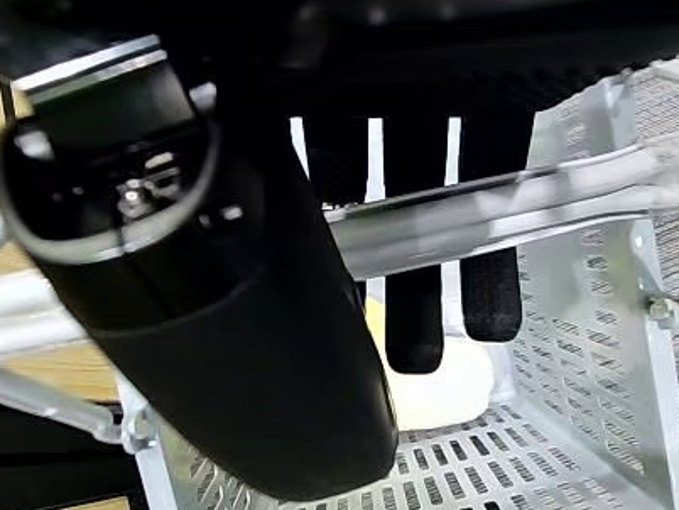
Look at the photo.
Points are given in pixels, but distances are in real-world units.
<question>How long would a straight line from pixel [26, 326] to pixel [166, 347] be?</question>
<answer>roughly 8.9 centimeters</answer>
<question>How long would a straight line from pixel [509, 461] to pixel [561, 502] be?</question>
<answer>roughly 5.7 centimeters</answer>
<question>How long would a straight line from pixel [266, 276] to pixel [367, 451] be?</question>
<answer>roughly 4.7 centimeters</answer>
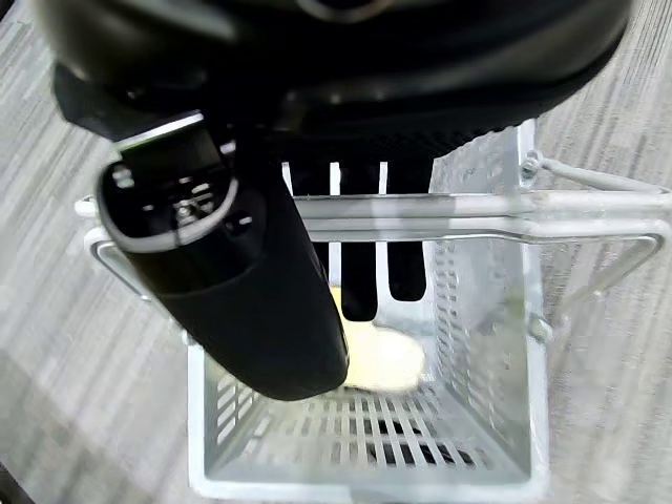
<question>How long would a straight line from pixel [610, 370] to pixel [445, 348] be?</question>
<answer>roughly 35.2 centimeters</answer>
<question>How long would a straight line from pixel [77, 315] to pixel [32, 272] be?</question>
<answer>roughly 28.1 centimeters</answer>
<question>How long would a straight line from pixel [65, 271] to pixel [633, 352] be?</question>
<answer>roughly 136.1 centimeters</answer>
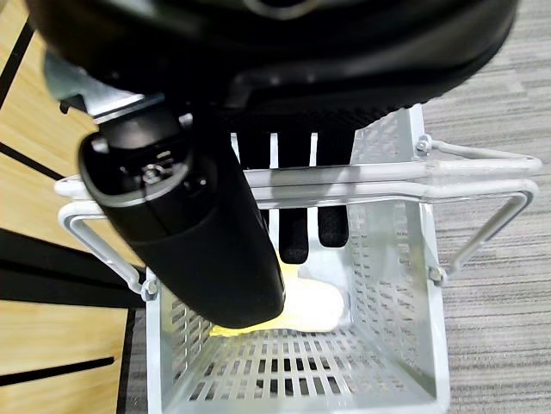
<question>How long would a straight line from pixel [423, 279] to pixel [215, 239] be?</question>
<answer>roughly 21.7 centimeters</answer>
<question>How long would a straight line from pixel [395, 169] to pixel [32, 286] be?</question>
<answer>roughly 53.6 centimeters</answer>
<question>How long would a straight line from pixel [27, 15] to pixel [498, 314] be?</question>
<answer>roughly 109.8 centimeters</answer>
